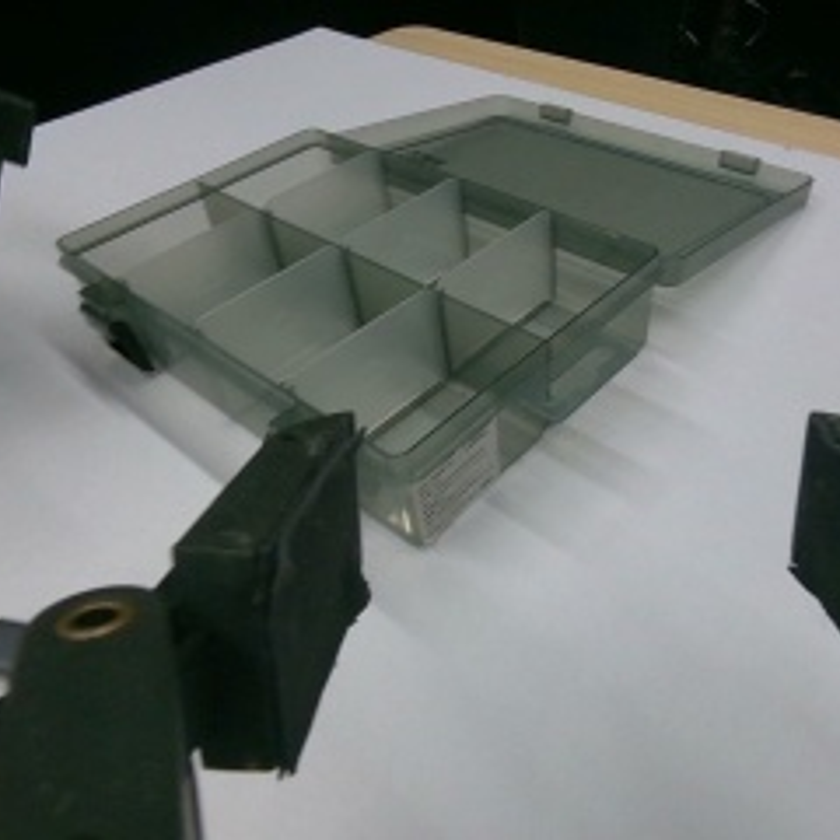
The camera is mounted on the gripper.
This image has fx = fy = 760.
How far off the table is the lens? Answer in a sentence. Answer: It's 185 mm up.
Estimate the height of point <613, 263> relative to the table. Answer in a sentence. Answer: Its height is 28 mm.
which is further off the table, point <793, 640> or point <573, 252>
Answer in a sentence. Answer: It's point <573, 252>.
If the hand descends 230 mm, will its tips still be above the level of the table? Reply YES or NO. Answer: NO
